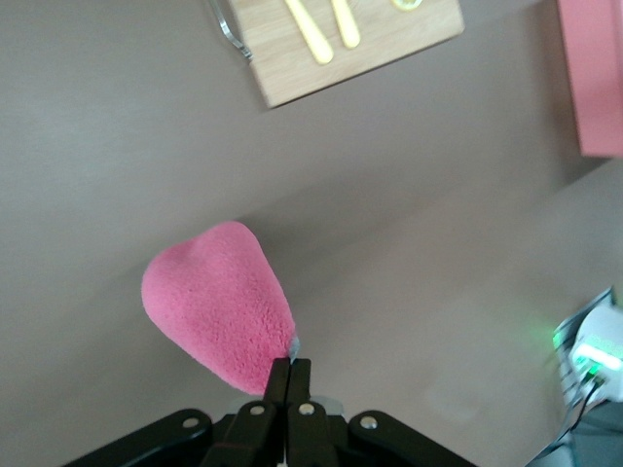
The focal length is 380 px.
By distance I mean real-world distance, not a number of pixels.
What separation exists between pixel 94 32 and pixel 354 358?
0.55m

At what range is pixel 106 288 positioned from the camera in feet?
1.46

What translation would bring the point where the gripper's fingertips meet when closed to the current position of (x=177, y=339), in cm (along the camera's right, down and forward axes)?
(-5.5, -1.4, 1.5)

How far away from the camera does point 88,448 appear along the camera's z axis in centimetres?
46.4

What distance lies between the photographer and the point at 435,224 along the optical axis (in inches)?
24.33

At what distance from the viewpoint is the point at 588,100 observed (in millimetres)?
671

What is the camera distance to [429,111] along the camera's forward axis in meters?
0.58

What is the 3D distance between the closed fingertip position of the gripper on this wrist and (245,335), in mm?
28

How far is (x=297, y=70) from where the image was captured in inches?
19.04

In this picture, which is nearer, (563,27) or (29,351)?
(29,351)

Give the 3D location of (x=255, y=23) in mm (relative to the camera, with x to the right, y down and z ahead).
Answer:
(-72, -260, 455)

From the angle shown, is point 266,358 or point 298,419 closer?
point 298,419

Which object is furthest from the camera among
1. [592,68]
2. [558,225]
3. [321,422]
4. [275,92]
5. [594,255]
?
[594,255]

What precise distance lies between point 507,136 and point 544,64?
147 millimetres

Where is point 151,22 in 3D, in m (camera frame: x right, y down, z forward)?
(-0.184, -0.242, 0.421)

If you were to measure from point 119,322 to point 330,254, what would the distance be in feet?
0.95

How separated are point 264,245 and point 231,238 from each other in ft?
1.01

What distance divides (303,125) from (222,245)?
347 millimetres

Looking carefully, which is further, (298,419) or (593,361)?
(593,361)

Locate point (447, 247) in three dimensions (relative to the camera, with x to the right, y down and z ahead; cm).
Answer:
(22.4, 1.7, 63.5)

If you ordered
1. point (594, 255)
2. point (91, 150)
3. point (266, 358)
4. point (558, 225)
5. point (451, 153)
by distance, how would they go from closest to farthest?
point (266, 358) < point (91, 150) < point (451, 153) < point (558, 225) < point (594, 255)

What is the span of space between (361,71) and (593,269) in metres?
0.67

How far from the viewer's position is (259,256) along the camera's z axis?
20.2cm

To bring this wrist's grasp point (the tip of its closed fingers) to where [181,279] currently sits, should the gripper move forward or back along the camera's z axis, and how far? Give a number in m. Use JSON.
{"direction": "forward", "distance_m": 0.024}

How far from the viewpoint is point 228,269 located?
0.18 m

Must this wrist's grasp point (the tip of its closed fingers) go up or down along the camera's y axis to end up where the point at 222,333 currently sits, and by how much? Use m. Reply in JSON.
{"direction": "up", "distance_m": 0.020}

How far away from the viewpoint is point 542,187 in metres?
0.70
